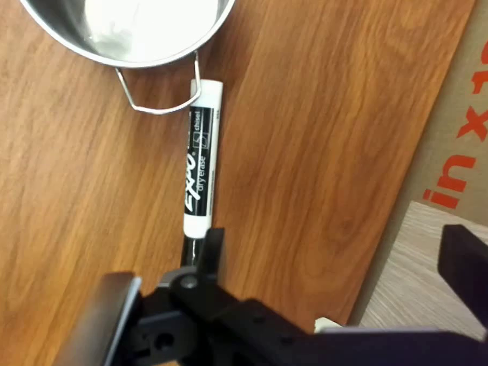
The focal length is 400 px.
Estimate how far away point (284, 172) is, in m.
0.25
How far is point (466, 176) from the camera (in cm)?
23.0
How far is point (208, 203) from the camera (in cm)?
23.6
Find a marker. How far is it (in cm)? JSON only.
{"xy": [200, 162], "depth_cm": 22.9}
